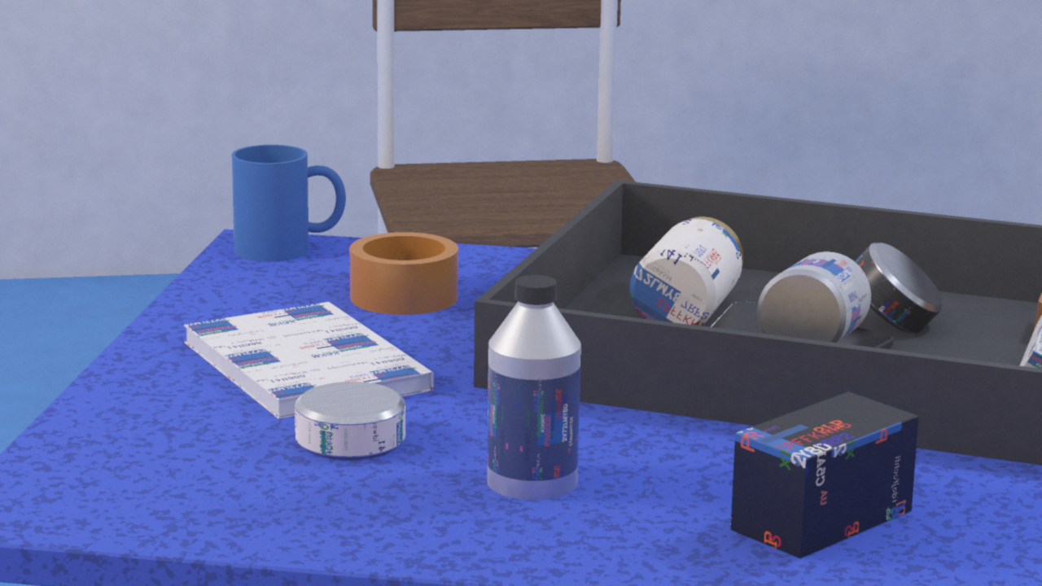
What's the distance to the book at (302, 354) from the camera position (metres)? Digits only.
1.93
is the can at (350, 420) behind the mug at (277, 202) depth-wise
no
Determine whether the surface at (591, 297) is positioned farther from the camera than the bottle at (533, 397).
yes
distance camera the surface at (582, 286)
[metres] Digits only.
2.15
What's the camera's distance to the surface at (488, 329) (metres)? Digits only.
1.89
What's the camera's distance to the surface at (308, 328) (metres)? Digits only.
2.00
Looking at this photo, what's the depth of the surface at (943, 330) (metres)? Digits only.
2.06
